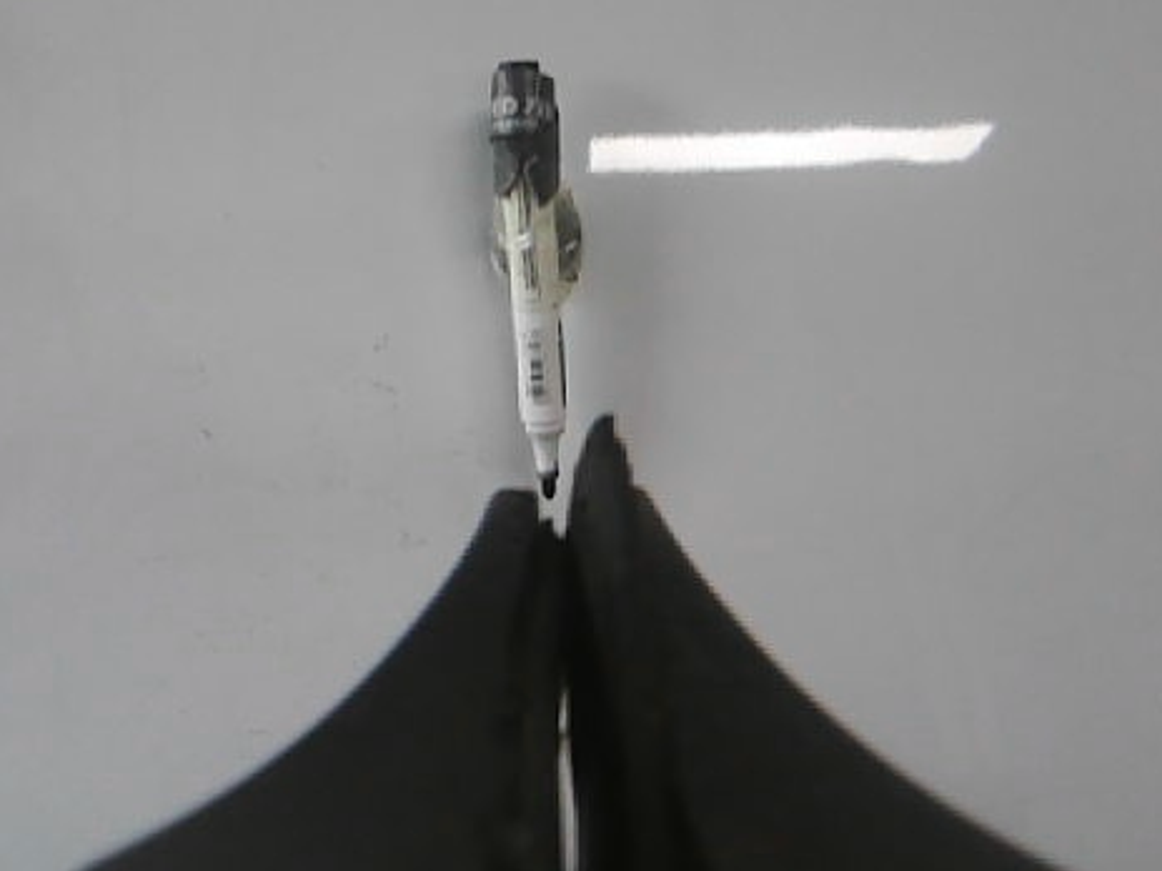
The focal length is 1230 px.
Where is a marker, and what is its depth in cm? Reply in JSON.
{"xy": [537, 221], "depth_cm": 36.9}
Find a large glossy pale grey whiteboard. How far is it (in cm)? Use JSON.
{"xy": [141, 354], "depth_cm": 39.3}
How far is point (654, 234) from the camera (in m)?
0.40
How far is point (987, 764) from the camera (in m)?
0.41
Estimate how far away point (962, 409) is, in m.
0.41
